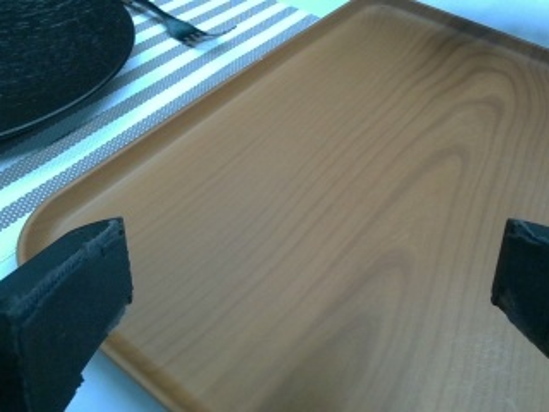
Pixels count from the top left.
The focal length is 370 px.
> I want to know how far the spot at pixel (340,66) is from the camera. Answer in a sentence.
The camera is separated from the spot at pixel (340,66) by 11.0 inches.
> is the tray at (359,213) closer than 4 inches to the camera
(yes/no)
no
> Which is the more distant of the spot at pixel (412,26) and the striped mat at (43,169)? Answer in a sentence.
Measured from the camera, the farther of the spot at pixel (412,26) and the striped mat at (43,169) is the spot at pixel (412,26).
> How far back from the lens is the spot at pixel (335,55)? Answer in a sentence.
The spot at pixel (335,55) is at a depth of 11.3 inches.
